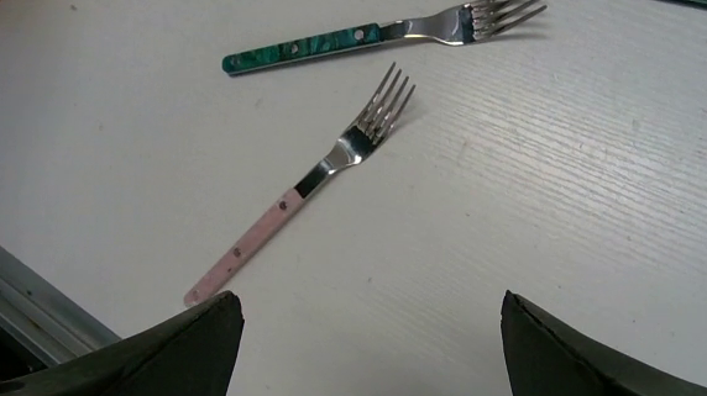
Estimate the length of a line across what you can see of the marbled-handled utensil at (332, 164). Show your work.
Physical span ~ 17.8 cm
Endpoints: (228, 281), (408, 80)
Apparent span = sqrt((408 - 228)**2 + (281 - 80)**2) = 270 px
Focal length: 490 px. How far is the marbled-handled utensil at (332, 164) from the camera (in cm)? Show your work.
Depth = focal length * physical span / apparent span = 490 * 17.8 / 270 = 32.3 cm
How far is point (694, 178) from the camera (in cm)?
24.5
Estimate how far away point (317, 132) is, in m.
0.314
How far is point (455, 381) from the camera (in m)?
0.282
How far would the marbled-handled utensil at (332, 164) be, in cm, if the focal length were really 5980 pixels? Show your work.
Depth = focal length * physical span / apparent span = 5980 * 17.8 / 270 = 394.2 cm
